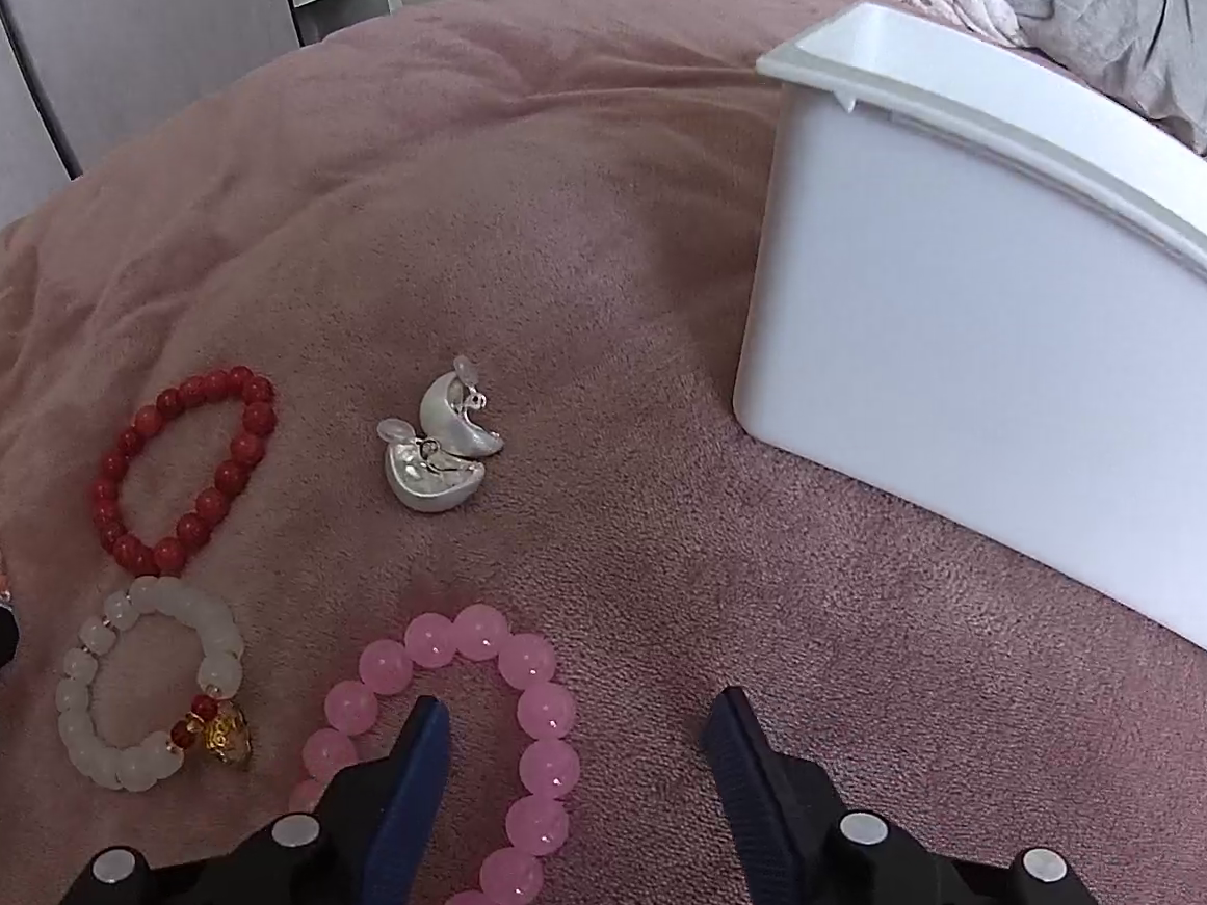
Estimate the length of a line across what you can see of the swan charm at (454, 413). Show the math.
True size ≈ 1.9 cm
Edges: (421, 426), (487, 401)
Size in pixels = √((487 − 421)² + (426 − 401)²) = 71 px
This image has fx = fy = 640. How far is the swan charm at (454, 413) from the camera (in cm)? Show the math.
Depth = focal length × true size / size in pixels = 640 × 1.9 / 71 = 17.1 cm
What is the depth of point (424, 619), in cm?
13.7
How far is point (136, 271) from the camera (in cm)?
20.8
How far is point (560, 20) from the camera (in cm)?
29.0
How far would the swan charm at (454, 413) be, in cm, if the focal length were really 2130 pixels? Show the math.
Depth = focal length × true size / size in pixels = 2130 × 1.9 / 71 = 57.0 cm
